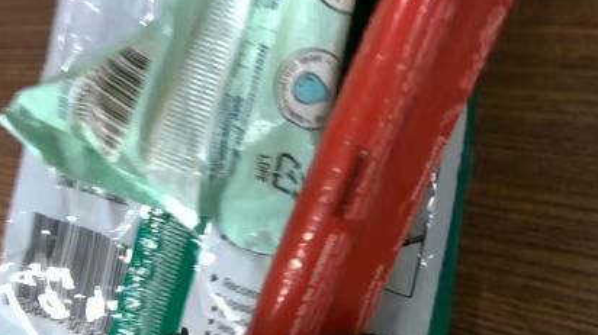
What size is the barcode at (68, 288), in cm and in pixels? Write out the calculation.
Actual size ≈ 3.0 cm
Edges: (58, 323), (85, 230)
Apparent size = sqrt((85 - 58)^2 + (323 - 230)^2) = 97 px
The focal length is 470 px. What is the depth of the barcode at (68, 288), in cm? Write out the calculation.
Depth = focal length * actual size / apparent size = 470 * 3.0 / 97 = 14.5 cm
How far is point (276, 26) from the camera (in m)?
0.079
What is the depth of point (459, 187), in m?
0.093
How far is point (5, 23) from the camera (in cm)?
17.9
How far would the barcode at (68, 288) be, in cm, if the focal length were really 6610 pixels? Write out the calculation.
Depth = focal length * actual size / apparent size = 6610 * 3.0 / 97 = 204.4 cm
